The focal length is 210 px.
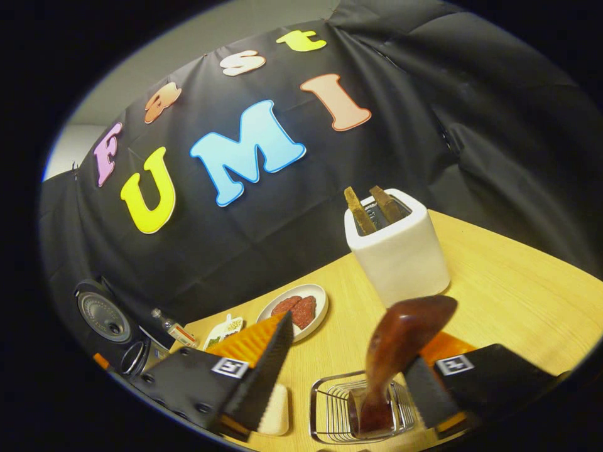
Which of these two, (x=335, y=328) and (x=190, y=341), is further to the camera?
(x=190, y=341)

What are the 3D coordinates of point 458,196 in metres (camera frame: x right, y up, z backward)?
(0.568, 0.133, -0.566)

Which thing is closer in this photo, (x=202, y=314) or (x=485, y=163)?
(x=485, y=163)

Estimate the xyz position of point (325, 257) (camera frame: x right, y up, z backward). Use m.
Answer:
(0.080, -0.120, -0.669)

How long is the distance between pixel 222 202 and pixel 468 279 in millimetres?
703

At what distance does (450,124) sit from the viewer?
0.479 meters

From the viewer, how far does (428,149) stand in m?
0.560

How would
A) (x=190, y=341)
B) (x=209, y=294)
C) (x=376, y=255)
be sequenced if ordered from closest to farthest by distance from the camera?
(x=376, y=255), (x=190, y=341), (x=209, y=294)

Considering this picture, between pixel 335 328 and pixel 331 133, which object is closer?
pixel 335 328

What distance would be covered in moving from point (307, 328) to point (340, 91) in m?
0.830

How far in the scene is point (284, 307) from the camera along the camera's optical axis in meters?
0.469

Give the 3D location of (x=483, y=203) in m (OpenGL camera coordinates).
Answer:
(0.629, 0.101, -0.483)

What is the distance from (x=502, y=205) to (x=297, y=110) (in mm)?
792

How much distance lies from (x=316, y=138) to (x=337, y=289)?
0.528 meters

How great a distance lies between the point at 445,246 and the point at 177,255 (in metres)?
0.862

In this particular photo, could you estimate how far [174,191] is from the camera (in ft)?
2.026

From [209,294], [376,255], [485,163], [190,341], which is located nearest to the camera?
[376,255]

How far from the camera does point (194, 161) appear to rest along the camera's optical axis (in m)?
0.612

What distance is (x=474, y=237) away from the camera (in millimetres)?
317

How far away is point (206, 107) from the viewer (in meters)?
0.581

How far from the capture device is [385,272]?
256 mm

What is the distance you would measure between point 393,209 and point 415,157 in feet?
1.664

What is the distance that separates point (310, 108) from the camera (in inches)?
23.27
